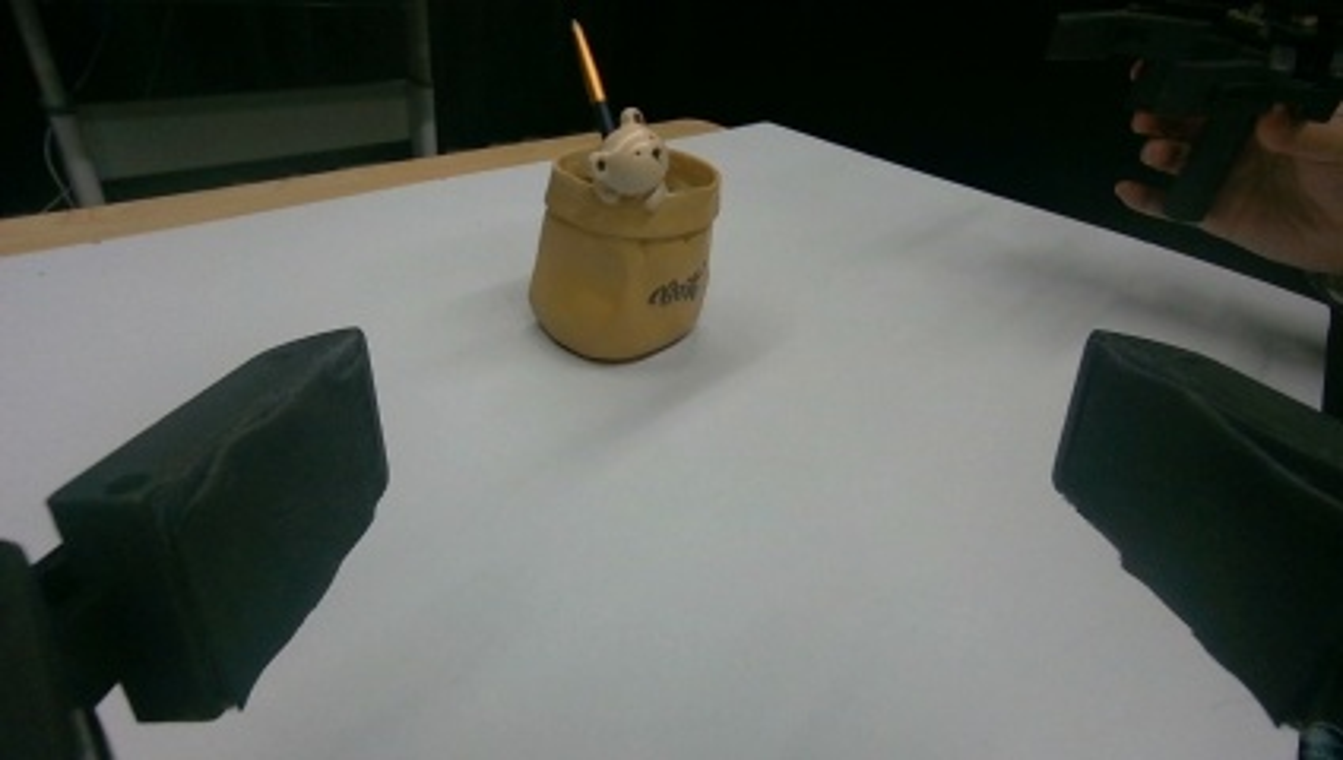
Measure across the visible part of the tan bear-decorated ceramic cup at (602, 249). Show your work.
Actual span ≈ 7.6 cm
Opposite edges: (539, 241), (708, 264)
Apparent span = √((708 - 539)² + (264 - 241)²) = 171 px
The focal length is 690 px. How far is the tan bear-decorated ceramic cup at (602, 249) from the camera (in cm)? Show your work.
Distance = focal length · actual span / apparent span = 690 · 7.6 / 171 = 30.7 cm
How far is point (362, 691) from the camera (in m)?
0.171
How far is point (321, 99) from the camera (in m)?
1.658
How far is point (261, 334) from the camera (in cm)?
29.8
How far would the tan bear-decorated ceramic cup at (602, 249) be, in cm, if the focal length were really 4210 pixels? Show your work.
Distance = focal length · actual span / apparent span = 4210 · 7.6 / 171 = 187.1 cm
